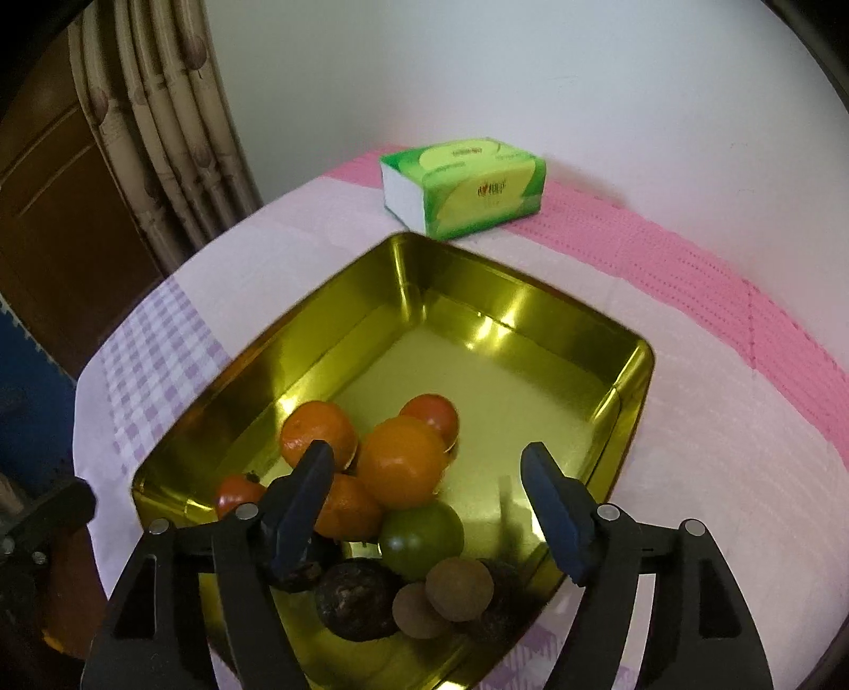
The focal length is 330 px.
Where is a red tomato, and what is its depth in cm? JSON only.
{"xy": [431, 408], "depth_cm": 15.2}
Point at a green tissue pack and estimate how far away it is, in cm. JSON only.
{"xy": [449, 190], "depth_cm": 23.4}
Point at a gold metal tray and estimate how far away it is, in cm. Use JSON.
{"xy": [419, 315], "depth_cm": 21.9}
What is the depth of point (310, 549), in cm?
12.0
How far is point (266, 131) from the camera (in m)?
0.629
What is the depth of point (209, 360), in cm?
21.3
